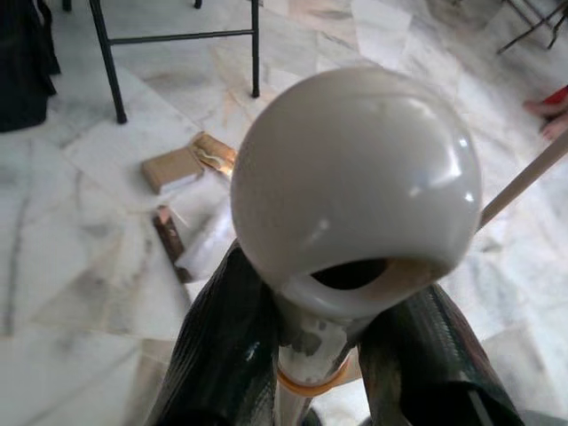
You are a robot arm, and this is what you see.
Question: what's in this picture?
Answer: A close view of a shiny off-white knob-like pole end between dark gripper fingers, above a marble-look floor with a few small items on it.

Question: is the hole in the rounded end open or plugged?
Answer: It looks open.

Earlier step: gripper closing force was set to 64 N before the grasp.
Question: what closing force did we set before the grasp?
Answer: It was set to 64 N.

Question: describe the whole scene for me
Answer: A glossy off-white rounded end with a hole in it, on a pole, is held between two dark gripper fingers. Below is a pale marble-look floor with a small brown box and a few other items lying on it. Dark thin-legged furniture is at the top, and part of a person's bare foot shows at the right edge.

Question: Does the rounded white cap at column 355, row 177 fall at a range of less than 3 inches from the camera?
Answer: yep

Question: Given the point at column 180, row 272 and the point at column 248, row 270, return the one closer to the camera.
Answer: the point at column 248, row 270

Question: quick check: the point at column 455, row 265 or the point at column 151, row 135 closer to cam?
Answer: the point at column 455, row 265

